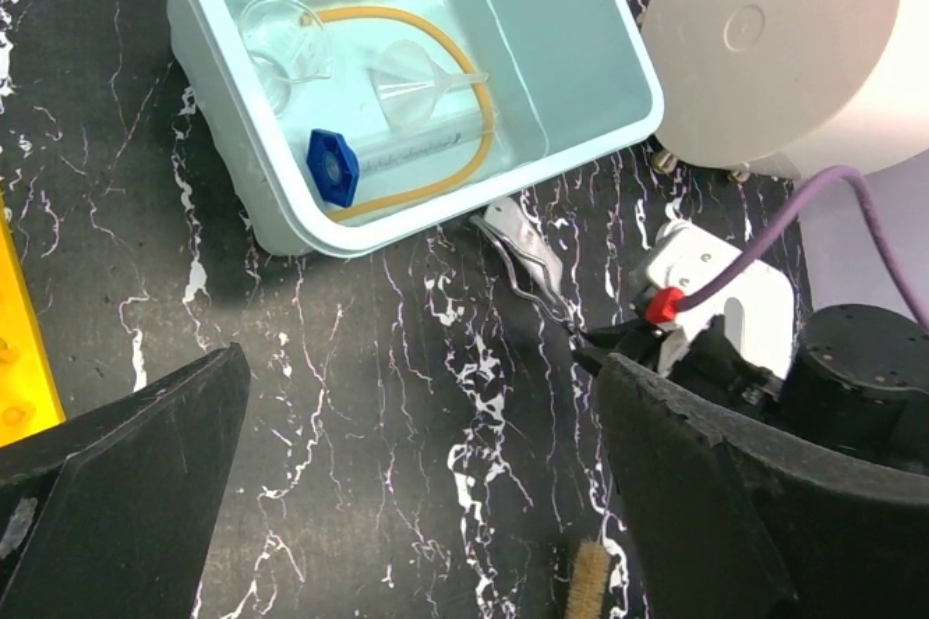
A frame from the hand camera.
In a NumPy image array indexed as img[row, col] with row 0 at the top, is the row index of the tan rubber tube at [366, 11] smaller than that of the blue cap at [332, 165]?
[1] no [2] yes
2
Reading the image line by line, starting at the top like a page of text, which of the blue cap at [332, 165] or the tan rubber tube at [366, 11] comes later?
[1] the blue cap [2] the tan rubber tube
1
To close the horizontal gap between the blue cap at [332, 165] and the gripper by moving only the blue cap at [332, 165], should it be shifted left or right?
[1] left [2] right
2
